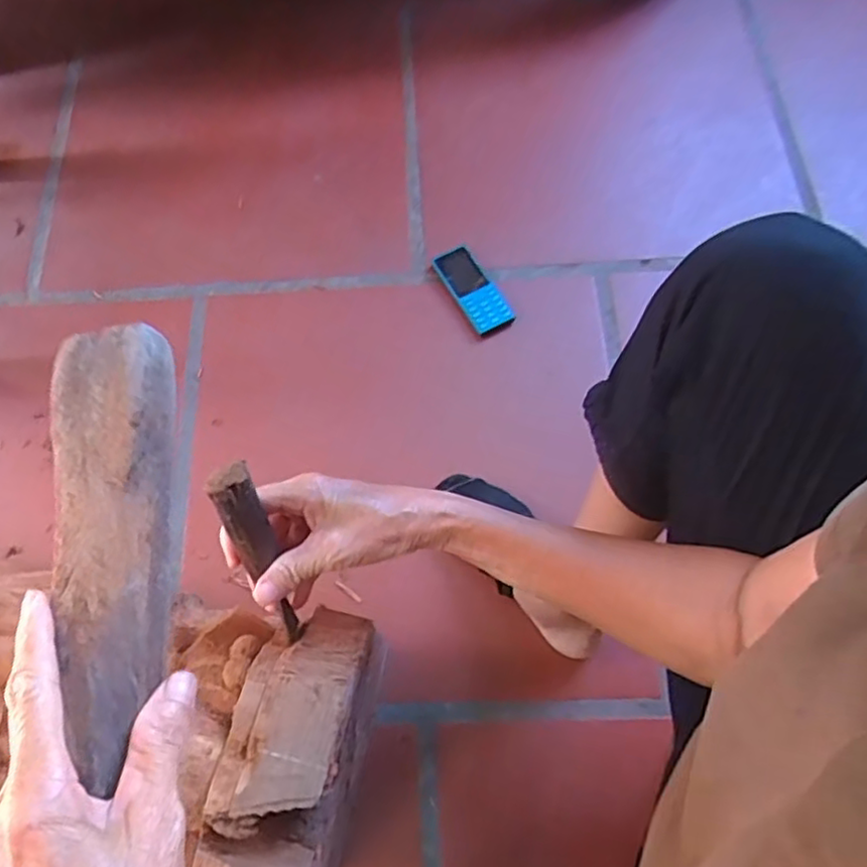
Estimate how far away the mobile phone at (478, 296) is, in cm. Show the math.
Opposite edges: (447, 251), (500, 328)
Actual size across the line of sight ≈ 11.7 cm
Apparent size = √((500 − 447)² + (328 − 251)²) = 93 px
Focal length ≈ 670 px
Distance = focal length × actual size / apparent size = 670 × 11.7 / 93 = 84.3 cm
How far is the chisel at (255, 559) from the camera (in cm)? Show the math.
Opposite edges: (222, 469), (293, 641)
Actual size across the line of sight ≈ 12.0 cm
Apparent size = √((293 − 222)² + (641 − 469)²) = 186 px
Distance = focal length × actual size / apparent size = 670 × 12.0 / 186 = 43.2 cm
